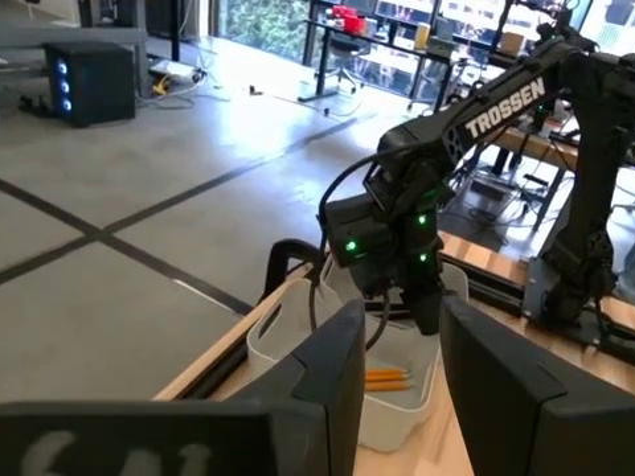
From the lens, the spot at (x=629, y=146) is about 1.5 ft away.
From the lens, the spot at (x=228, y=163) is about 9.5 ft away.
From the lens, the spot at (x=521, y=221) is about 8.6 ft away.
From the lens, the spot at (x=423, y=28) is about 12.3 ft away.
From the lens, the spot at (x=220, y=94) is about 13.4 ft away.
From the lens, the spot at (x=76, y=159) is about 8.5 ft away.
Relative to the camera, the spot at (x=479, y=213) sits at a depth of 8.3 ft.
